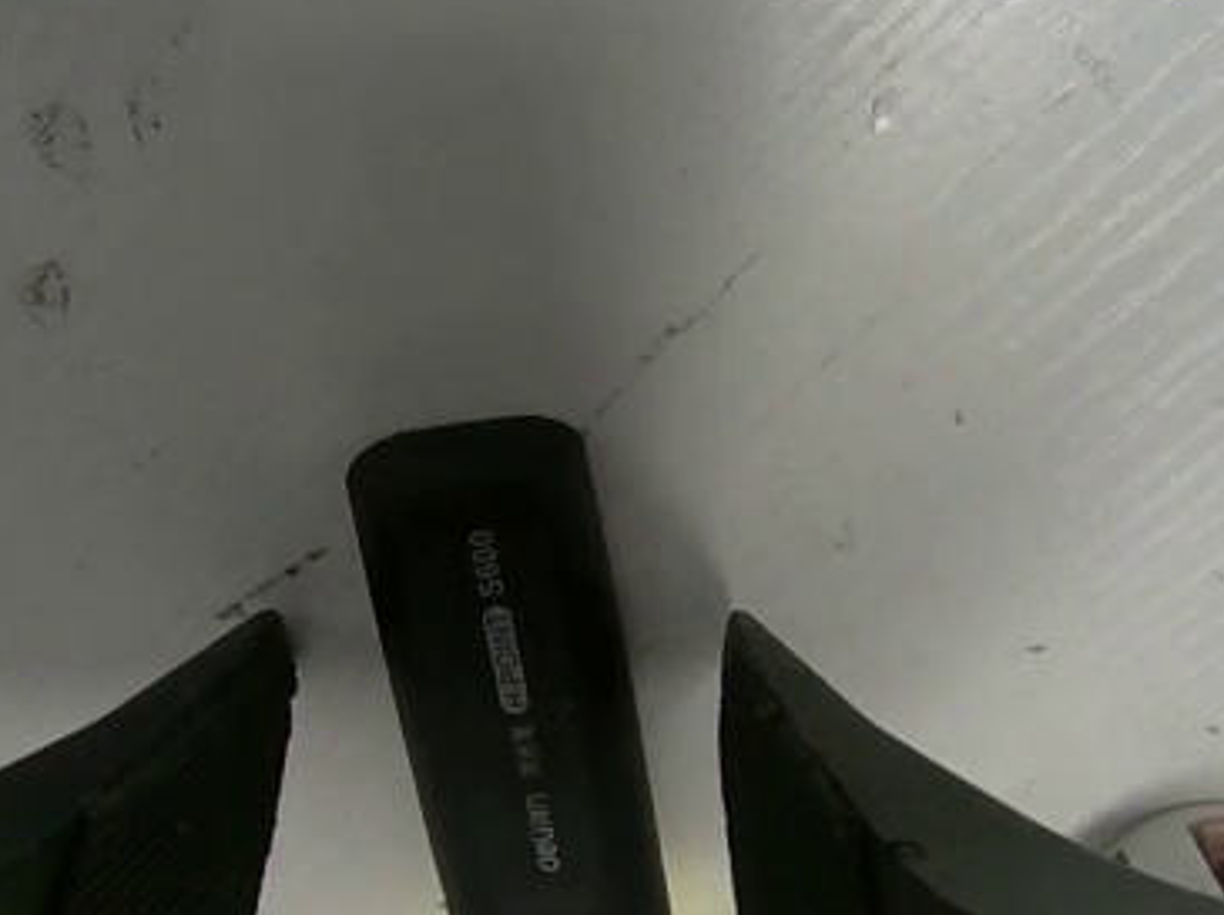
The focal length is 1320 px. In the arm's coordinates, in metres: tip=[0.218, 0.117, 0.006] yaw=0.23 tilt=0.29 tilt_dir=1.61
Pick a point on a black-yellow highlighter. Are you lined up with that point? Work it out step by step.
Black-yellow highlighter: pixel (481, 537)
Spot straight below the gripper: (498, 628)
Offset right in the picture ~ -0.002 m
Offset up in the picture ~ 0.022 m
Picture right, in the arm's axes = (cos(yaw), sin(yaw)) = (cos(0.23), sin(0.23)) = (0.974, 0.228)
Picture up, in the arm's axes = (-sin(yaw), cos(yaw)) = (-0.228, 0.974)
Move = offset right * picture right + offset up * picture up = -0.002 * (0.974, 0.228) + 0.022 * (-0.228, 0.974) = (-0.007, 0.021) m
Target = tip + move = (0.218, 0.117) + (-0.007, 0.021) = (0.211, 0.138) m
Distance to move = sqrt((-0.007)**2 + 0.021**2) = 0.022 m
Lined up (within 0.02 m)? 0.022 >= 0.02, so no
